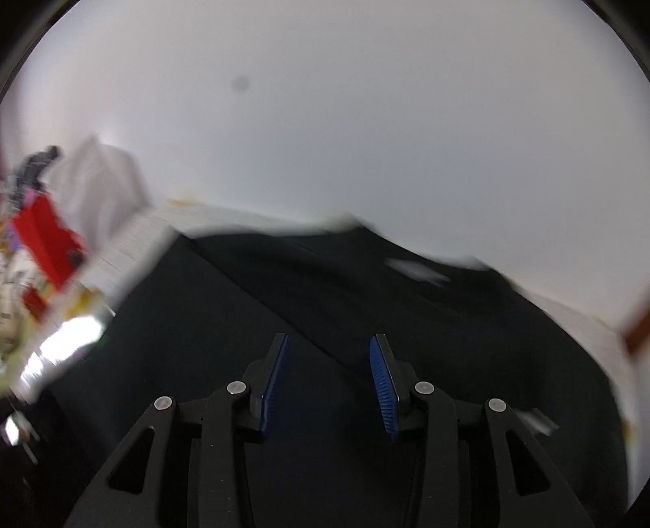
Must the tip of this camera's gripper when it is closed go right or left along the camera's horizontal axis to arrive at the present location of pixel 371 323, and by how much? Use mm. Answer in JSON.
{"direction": "right", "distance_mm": 32}

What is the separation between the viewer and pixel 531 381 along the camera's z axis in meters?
0.163

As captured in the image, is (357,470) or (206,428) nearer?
(206,428)

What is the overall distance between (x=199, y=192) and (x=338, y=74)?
0.250 meters

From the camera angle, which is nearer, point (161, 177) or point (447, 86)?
point (447, 86)

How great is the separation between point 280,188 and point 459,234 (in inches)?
8.30

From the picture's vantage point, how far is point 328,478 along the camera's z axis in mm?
125

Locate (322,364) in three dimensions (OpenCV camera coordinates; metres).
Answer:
(-0.007, 0.070, 0.180)

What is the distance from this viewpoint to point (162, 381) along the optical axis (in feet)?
0.486

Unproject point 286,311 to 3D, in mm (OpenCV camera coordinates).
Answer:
(-38, 33, 203)

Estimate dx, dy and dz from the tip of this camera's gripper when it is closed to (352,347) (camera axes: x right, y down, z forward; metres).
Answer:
(0.015, 0.023, 0.061)

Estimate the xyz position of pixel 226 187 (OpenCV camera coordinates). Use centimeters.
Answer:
(-14.0, -11.3, 29.3)

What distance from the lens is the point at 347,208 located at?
0.270m

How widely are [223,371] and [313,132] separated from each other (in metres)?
0.230

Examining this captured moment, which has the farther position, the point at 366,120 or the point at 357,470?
the point at 366,120

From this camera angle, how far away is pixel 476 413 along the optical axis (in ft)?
0.206

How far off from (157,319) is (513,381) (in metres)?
0.321

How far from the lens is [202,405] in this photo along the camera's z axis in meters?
0.067

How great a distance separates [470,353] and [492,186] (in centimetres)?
16.4

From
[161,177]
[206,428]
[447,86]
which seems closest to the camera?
[206,428]

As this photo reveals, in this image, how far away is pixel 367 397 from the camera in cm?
16.8

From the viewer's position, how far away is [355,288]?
0.227m

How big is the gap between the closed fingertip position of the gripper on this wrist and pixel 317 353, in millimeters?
63

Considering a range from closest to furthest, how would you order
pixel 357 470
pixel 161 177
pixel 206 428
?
pixel 206 428 < pixel 357 470 < pixel 161 177

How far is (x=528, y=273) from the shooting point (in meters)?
0.243

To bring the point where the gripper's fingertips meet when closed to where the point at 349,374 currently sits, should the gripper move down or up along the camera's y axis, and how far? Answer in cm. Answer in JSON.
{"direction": "down", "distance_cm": 4.1}
